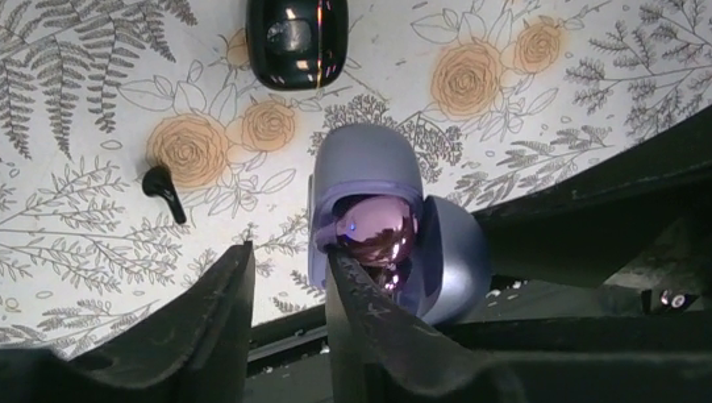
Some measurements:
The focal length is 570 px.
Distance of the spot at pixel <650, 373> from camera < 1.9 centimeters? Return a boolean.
False

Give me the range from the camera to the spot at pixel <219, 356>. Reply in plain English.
Roughly 8.7 centimeters from the viewpoint.

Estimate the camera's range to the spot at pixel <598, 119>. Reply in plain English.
Maybe 33.7 centimeters.

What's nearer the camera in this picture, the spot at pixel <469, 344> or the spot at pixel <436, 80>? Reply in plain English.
The spot at pixel <469, 344>, it seems.

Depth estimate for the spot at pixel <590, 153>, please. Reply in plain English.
Somewhere near 34.6 centimeters.

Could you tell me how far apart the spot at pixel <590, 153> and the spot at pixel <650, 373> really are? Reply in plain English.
About 33.5 centimeters, straight-line.

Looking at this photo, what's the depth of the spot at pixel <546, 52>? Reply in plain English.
Roughly 30.7 centimeters.

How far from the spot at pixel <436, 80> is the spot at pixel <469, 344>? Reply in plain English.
Around 18.6 centimeters, point to point.

